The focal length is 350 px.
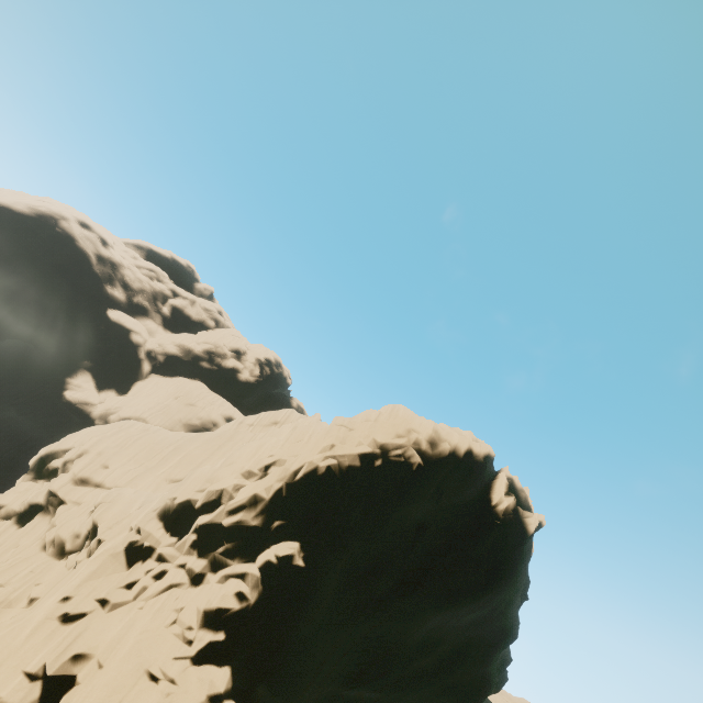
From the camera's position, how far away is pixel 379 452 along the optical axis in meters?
20.4

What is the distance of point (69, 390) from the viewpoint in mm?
73688

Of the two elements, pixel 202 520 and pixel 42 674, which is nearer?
pixel 42 674

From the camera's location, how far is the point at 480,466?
914 inches

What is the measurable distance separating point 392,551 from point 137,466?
23.4 meters

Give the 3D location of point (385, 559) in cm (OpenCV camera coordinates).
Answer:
(183, 1134, 1916)

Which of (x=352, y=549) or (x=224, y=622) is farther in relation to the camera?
(x=352, y=549)

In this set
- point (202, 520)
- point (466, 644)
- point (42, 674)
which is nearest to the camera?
point (42, 674)

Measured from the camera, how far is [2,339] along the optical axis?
2958 inches

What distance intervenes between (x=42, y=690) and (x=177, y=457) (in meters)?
19.6

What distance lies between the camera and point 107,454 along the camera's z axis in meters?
30.6

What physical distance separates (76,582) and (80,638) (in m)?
3.59

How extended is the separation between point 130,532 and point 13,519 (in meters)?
17.6

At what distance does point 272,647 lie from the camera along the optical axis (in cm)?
1587

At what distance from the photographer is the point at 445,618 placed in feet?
63.7

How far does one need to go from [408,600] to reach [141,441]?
27.9 m

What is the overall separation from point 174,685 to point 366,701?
44.4 feet

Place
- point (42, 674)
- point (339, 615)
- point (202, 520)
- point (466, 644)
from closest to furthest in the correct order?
point (42, 674), point (339, 615), point (202, 520), point (466, 644)

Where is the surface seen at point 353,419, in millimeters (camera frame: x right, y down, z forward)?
(110, 4519, 23516)

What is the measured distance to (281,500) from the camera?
1808 cm

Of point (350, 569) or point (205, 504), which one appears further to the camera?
point (205, 504)

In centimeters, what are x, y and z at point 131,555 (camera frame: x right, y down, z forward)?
(-1216, 1125, 1941)

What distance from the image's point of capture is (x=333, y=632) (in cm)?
1767
